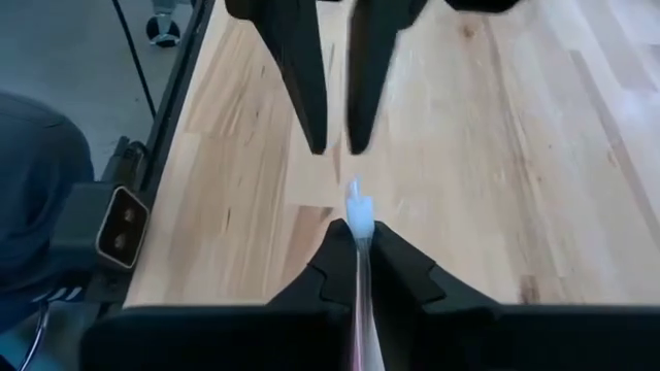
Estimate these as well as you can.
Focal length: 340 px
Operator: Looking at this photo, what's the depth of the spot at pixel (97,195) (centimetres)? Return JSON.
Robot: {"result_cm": 19.5}
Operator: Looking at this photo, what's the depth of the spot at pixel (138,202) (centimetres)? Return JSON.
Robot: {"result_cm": 22.5}
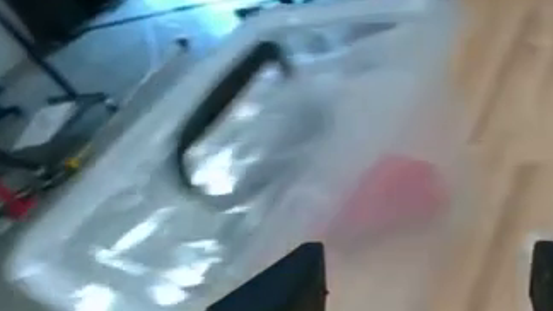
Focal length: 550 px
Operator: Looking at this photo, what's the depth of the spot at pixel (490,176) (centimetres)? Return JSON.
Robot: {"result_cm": 40.9}
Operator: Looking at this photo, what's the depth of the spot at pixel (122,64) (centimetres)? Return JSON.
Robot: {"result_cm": 389.5}
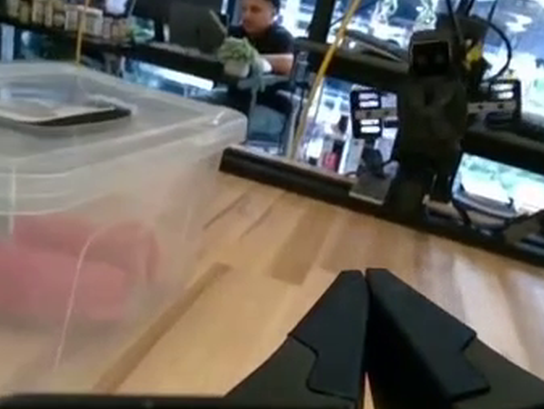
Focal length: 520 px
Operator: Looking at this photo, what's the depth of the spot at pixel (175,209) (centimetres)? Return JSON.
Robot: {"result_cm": 40.8}
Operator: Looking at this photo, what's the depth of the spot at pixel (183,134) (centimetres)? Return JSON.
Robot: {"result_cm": 34.7}
